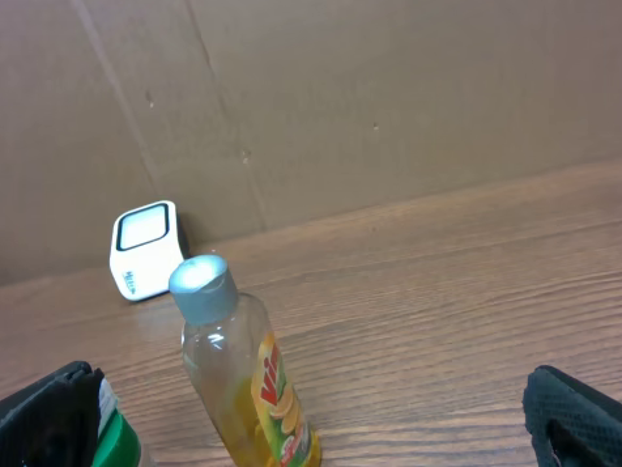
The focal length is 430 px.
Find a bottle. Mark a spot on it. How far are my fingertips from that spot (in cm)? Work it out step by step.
Where the fingertips would meet: pixel (322, 385), depth ≈ 9.5 cm
Bottle: pixel (231, 357), depth ≈ 21.9 cm
Forward = object depth - fingertip depth = 21.9 - 9.5 = 12.4 cm
Right of the fingertips ≈ -4.7 cm
Down from the fingertips ≈ 3.1 cm
Distance = √(forward² + right² + down²) = √(12.4² + (-4.7)² + 3.1²) = 13.6 cm
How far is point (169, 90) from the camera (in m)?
0.576
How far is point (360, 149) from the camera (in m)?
0.596
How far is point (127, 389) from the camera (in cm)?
40.1
